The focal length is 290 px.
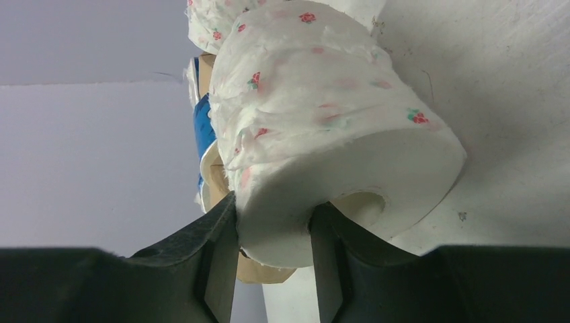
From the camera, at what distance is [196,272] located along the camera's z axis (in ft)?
0.210

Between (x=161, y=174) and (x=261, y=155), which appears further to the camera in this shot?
(x=161, y=174)

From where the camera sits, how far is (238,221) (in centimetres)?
12.1

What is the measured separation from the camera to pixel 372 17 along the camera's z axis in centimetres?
19.4

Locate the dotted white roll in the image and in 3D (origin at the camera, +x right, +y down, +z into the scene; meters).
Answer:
(316, 101), at (0.013, -0.023, 0.111)

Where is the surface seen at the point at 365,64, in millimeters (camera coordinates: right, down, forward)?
(36, -41, 124)

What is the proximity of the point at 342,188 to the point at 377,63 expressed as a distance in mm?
57

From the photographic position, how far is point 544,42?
103mm

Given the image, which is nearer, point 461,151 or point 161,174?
point 461,151

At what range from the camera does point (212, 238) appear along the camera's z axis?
0.085m

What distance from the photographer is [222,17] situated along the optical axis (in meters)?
0.292

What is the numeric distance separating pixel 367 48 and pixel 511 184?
0.082 m

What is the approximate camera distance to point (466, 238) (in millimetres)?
139

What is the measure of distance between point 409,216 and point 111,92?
2.507 ft

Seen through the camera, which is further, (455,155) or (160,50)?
(160,50)

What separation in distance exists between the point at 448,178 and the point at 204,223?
0.112 meters

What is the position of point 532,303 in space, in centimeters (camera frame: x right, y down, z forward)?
(2.5, 1.4, 2.9)

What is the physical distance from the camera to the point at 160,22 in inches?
23.20
